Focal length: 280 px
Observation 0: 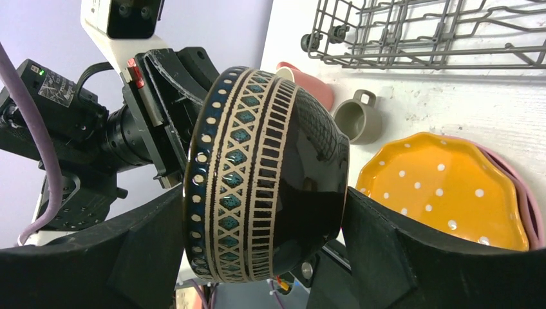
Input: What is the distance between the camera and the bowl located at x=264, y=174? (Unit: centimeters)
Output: 10.2 centimetres
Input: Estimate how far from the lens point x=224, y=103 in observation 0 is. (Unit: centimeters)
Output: 10.7 centimetres
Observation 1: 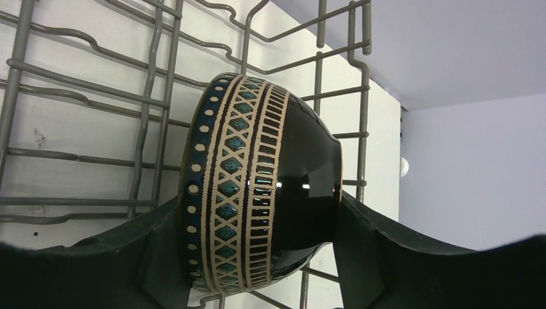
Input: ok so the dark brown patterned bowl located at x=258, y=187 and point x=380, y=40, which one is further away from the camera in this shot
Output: point x=380, y=40
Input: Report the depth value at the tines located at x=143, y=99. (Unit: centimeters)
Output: 15.8 centimetres
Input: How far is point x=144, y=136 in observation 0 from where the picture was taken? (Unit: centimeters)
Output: 20.1 centimetres
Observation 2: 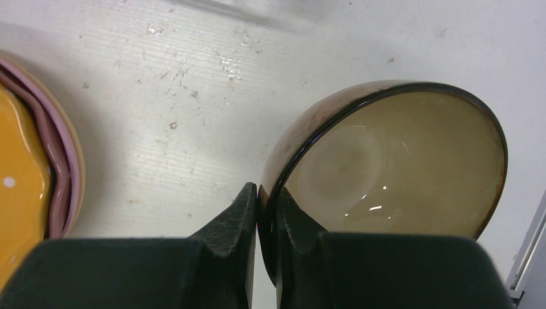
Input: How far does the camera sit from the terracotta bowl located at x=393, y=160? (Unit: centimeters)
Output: 17.8 centimetres
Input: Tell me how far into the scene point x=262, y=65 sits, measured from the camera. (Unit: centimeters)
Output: 24.7 centimetres
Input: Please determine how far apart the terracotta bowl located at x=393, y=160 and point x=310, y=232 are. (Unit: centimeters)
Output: 11.8 centimetres
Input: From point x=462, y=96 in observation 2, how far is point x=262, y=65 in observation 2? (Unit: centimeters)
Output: 16.5 centimetres
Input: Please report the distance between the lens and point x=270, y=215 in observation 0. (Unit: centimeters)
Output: 10.4 centimetres
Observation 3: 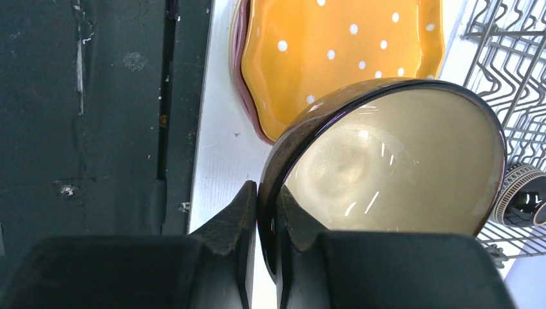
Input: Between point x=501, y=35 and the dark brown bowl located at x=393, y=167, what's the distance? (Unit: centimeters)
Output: 30.8 centimetres
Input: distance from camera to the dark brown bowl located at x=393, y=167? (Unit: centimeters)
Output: 18.1 centimetres
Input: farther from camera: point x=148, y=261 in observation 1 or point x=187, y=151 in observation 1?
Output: point x=187, y=151 in observation 1
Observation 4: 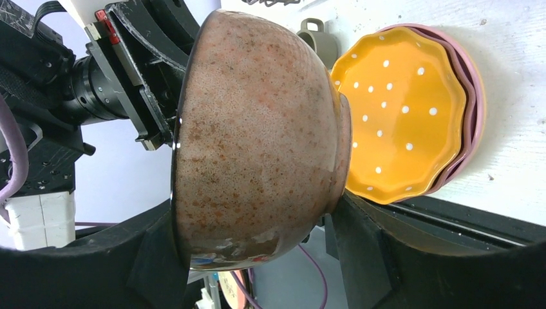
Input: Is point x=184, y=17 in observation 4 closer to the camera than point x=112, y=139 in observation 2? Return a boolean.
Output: true
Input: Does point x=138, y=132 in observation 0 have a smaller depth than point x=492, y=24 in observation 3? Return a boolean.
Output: true
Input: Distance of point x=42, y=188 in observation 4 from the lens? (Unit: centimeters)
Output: 26.0 centimetres
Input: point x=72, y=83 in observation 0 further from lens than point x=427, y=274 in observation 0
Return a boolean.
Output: true
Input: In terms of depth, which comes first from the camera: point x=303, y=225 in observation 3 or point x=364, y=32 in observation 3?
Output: point x=303, y=225 in observation 3
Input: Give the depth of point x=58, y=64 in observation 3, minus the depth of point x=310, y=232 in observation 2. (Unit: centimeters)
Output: 13.2 centimetres
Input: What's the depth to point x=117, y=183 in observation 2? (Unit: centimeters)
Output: 25.4 centimetres
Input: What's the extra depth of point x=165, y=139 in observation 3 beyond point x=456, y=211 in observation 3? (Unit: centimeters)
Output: 10.4 centimetres
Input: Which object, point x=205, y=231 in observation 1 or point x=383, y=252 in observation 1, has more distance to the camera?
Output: point x=205, y=231 in observation 1
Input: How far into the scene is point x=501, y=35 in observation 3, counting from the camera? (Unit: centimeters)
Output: 34.5 centimetres
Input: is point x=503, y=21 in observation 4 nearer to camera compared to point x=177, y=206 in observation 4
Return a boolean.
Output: false
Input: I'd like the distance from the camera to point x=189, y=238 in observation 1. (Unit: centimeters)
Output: 9.9 centimetres
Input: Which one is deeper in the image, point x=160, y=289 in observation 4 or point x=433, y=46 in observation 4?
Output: point x=433, y=46 in observation 4
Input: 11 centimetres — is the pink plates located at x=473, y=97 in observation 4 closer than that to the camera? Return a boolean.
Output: false
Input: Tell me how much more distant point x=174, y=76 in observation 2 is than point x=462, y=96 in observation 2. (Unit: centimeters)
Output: 12.0 centimetres
